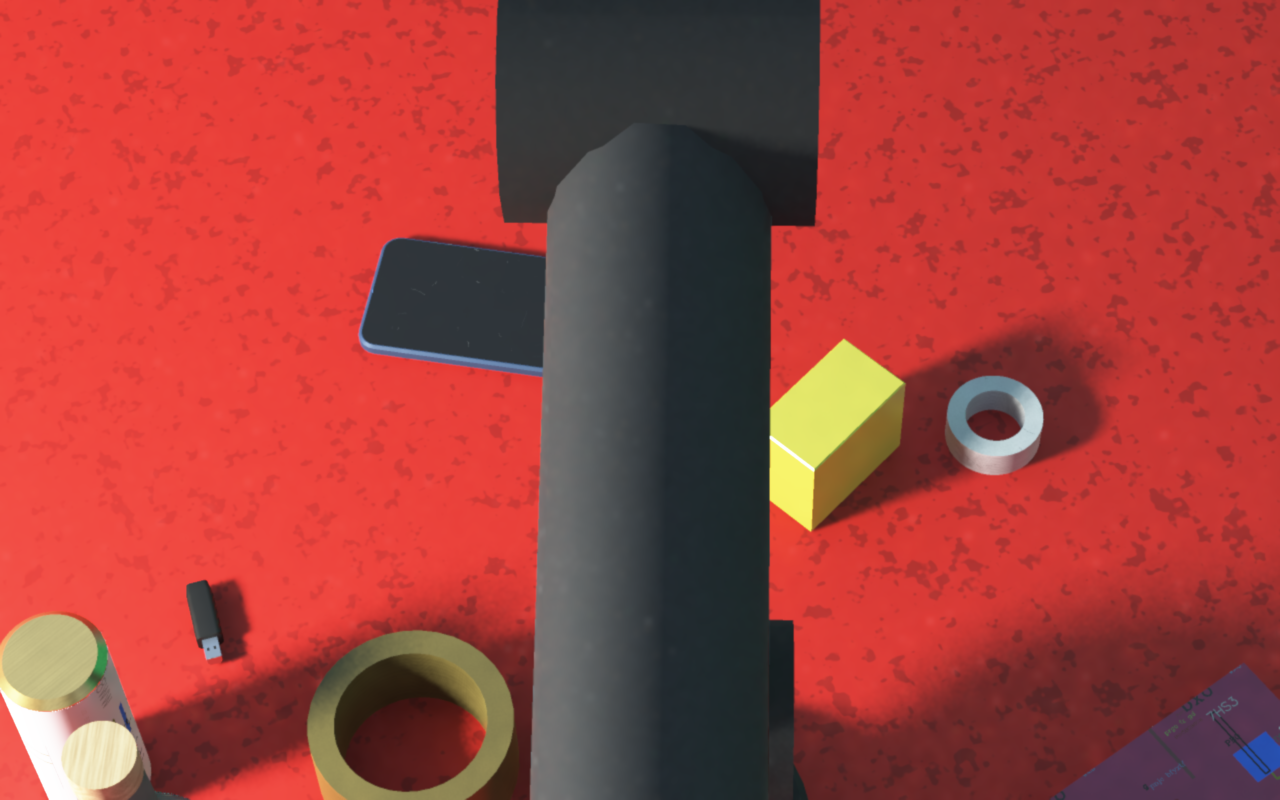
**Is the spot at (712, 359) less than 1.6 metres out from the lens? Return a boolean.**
True

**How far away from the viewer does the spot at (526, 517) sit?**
Approx. 1.57 metres.

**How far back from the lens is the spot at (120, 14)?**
Approx. 1.77 metres.

